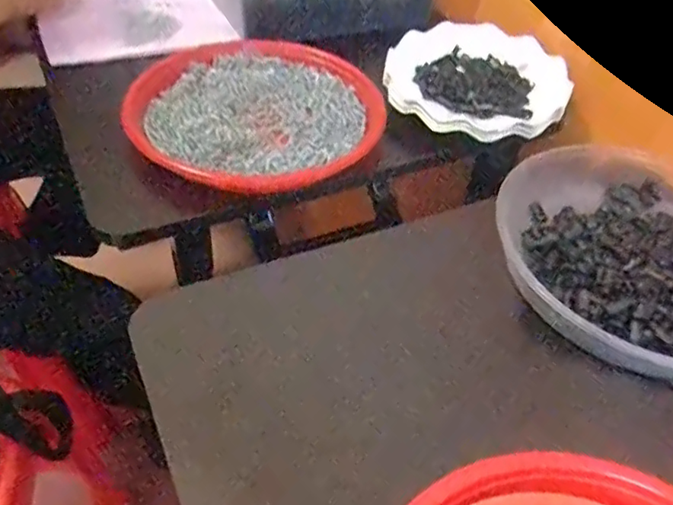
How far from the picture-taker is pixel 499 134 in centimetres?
57.7

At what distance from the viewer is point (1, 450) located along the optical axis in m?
0.635

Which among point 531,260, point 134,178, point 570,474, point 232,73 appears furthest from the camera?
point 232,73

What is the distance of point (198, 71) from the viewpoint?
648mm

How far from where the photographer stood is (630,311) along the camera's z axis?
16.73 inches

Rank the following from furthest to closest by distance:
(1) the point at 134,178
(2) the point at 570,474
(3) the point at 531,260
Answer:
(1) the point at 134,178
(3) the point at 531,260
(2) the point at 570,474

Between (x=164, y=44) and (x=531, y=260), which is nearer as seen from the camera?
(x=531, y=260)

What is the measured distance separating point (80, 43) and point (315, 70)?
1.048ft

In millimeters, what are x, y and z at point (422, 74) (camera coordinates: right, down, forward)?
(90, -188, 644)

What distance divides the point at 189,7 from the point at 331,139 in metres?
0.346

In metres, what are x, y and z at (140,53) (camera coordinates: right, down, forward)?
(-0.222, -0.225, 0.691)

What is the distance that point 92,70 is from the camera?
657 mm

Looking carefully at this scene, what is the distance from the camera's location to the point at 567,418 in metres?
0.490

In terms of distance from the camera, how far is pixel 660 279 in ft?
1.436

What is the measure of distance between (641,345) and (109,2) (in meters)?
0.727

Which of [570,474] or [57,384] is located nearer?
[570,474]

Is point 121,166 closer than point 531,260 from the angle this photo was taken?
No

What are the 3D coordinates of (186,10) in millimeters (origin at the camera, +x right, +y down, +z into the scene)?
(-196, -315, 793)

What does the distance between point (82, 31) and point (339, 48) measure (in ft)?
1.065

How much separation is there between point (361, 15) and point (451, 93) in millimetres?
236

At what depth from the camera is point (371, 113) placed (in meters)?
0.600

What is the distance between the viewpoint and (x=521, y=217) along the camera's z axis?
507 millimetres

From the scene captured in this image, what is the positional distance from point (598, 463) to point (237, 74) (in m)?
0.504
